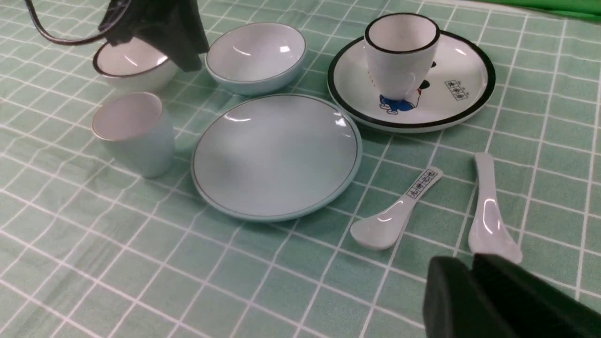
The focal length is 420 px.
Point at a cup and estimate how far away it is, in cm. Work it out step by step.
Position in the image: (401, 36)
Opposite edges: (364, 47), (431, 63)
Span in pixels = sqrt((431 - 364)**2 + (63 - 47)**2) = 69 px
Physical span ~ 7.3 cm
Distance from the camera = focal length * physical span / span in pixels = 420 * 7.3 / 69 = 44.4 cm
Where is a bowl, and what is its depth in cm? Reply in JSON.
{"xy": [255, 55], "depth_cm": 58.1}
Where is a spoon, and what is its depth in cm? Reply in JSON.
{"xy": [376, 230], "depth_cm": 38.1}
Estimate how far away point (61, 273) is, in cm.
40.5
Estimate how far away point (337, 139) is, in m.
0.46
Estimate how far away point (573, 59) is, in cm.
52.2
